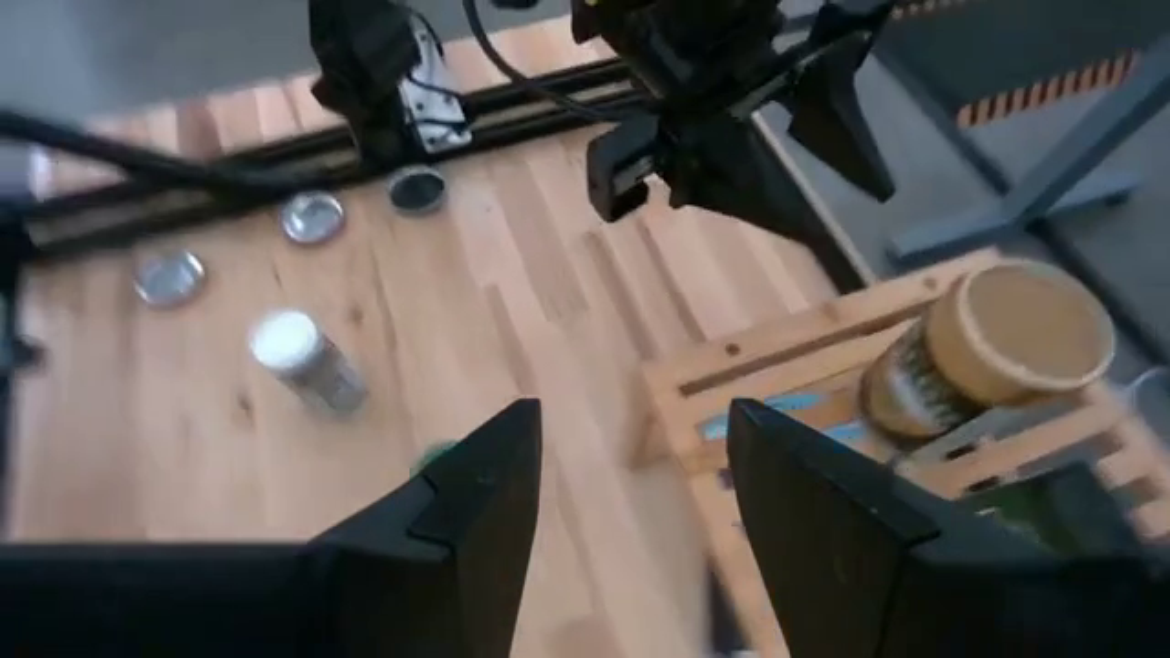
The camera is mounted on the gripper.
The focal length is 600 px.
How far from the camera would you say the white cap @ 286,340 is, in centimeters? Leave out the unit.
41.7
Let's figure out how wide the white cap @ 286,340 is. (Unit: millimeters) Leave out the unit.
44
